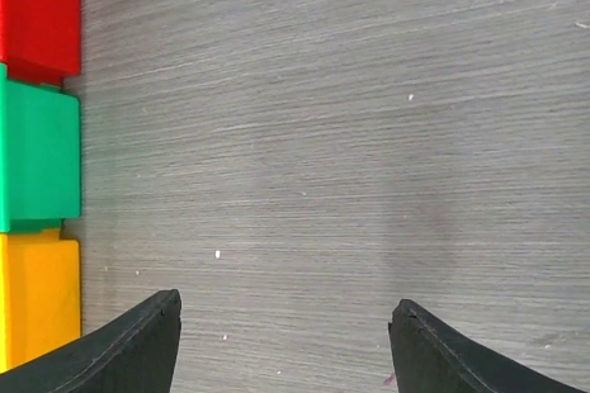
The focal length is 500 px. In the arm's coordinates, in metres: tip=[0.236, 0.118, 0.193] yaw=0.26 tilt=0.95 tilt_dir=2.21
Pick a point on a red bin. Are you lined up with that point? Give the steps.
Red bin: at (24, 19)
Where the gripper would land if it went straight down: (418, 272)
Gap right in the image ≈ -0.274 m
Gap up in the image ≈ 0.179 m
Image right, in the arm's axes = (cos(yaw), sin(yaw)) = (cos(0.26), sin(0.26)) = (0.966, 0.257)
Image up, in the arm's axes = (-sin(yaw), cos(yaw)) = (-0.257, 0.966)
Move = gap right · image right + gap up · image up = -0.274 · (0.966, 0.257) + 0.179 · (-0.257, 0.966) = (-0.311, 0.102) m
Target = tip + move = (0.236, 0.118) + (-0.311, 0.102) = (-0.075, 0.220) m
Distance to move = √((-0.311)² + 0.102²) = 0.327 m
Lined up (within 0.02 m)? 0.327 ≥ 0.02, so no
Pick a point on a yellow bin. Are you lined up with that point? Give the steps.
Yellow bin: at (34, 266)
Where the gripper would land if it went straight down: (418, 272)
Gap right in the image ≈ -0.281 m
Gap up in the image ≈ -0.004 m
Image right, in the arm's axes = (cos(yaw), sin(yaw)) = (cos(0.26), sin(0.26)) = (0.966, 0.257)
Image up, in the arm's axes = (-sin(yaw), cos(yaw)) = (-0.257, 0.966)
Move = gap right · image right + gap up · image up = -0.281 · (0.966, 0.257) + (-0.004) · (-0.257, 0.966) = (-0.270, -0.076) m
Target = tip + move = (0.236, 0.118) + (-0.270, -0.076) = (-0.034, 0.042) m
Distance to move = √((-0.270)² + (-0.076)²) = 0.280 m
Lined up (within 0.02 m)? 0.280 ≥ 0.02, so no
